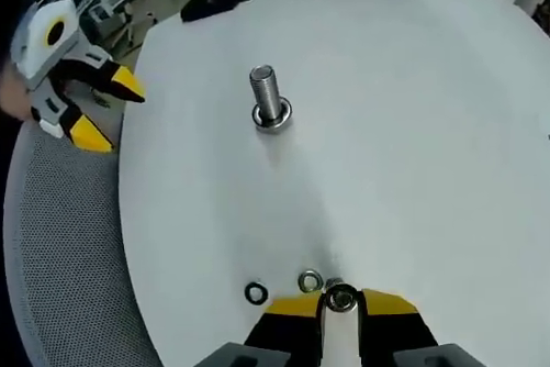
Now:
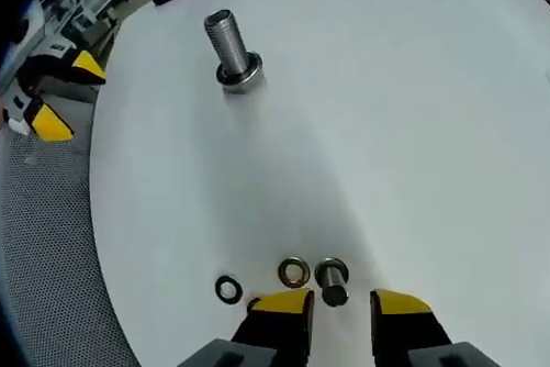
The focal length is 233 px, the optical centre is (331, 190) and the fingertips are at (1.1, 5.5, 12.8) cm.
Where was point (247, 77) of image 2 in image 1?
[279, 122]
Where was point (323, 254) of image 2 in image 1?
[333, 270]
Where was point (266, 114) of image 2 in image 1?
[293, 154]
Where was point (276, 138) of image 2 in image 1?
[301, 176]
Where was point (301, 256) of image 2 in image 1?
[316, 270]
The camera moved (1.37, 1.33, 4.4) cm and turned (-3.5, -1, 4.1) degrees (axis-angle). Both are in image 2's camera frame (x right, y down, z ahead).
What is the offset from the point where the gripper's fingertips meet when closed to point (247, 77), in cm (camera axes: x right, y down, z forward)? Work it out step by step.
Match in image 1: (279, 122)
Lens distortion: too large to triangulate
Depth by eye: about 14.4 cm
Right of the camera: about -6.0 cm
Down from the camera: about -8.0 cm
Offset = (right, down, depth) - fingertips = (-6.0, -8.0, 14.4) - (1.1, 5.5, 12.8) = (-7.1, -13.5, 1.6) cm
Between the fingers? no
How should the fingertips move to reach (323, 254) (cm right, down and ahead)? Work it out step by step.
Match in image 1: (333, 270)
Lens distortion: small
Without the rotation = (333, 270) rotated by (3.5, 1, -4.1) degrees = (342, 254)
Disparity in x = 342 - 323 = 19 px
Pixels from centre = 342 - 331 = 11 px
Depth = (focal length * move right - pixels from centre * move ahead) / disparity = (233 * 1.37 - 11 * 4.4) / 19 = (319.21 - 48.4) / 19 = 270.81 / 19 = 14.3 cm
Right of the camera: about -0.5 cm
Down from the camera: about 4.1 cm
Offset = (right, down, depth) - fingertips = (-0.5, 4.1, 14.3) - (1.1, 5.5, 12.8) = (-1.6, -1.4, 1.5) cm
Between the fingers? no
